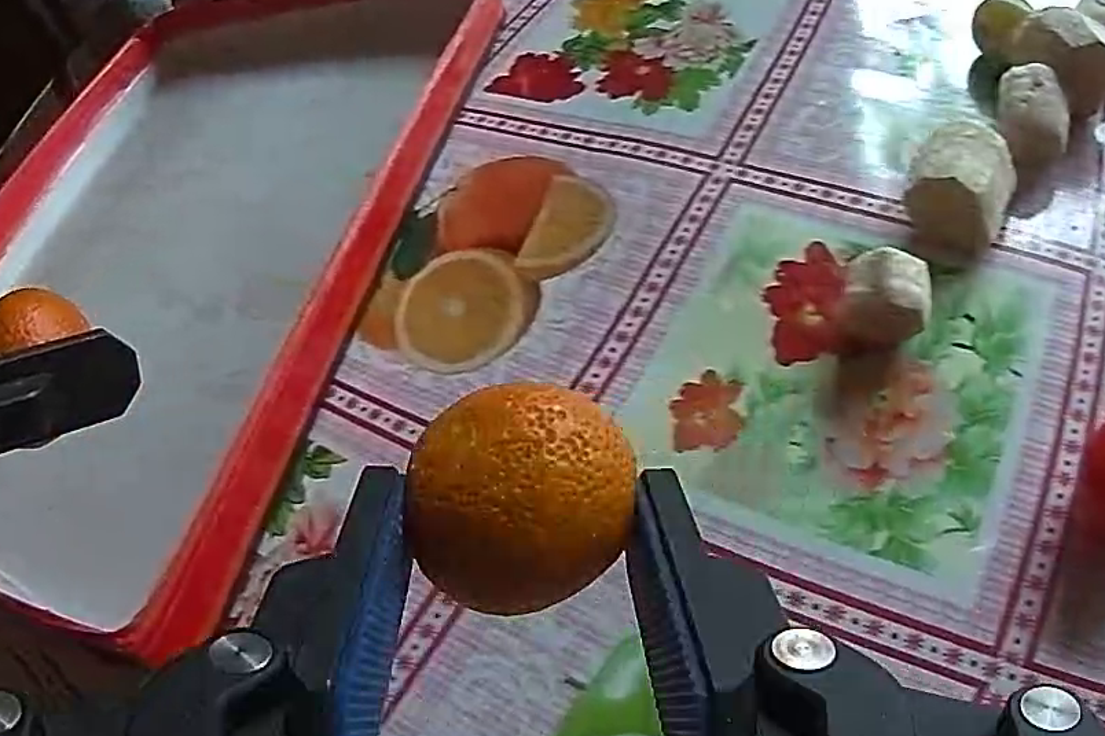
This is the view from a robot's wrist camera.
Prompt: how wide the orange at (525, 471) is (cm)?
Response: Edge to edge, the orange at (525, 471) spans 3.0 cm.

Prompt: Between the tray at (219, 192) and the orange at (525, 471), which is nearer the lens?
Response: Between the orange at (525, 471) and the tray at (219, 192), the one more in the foreground is the orange.

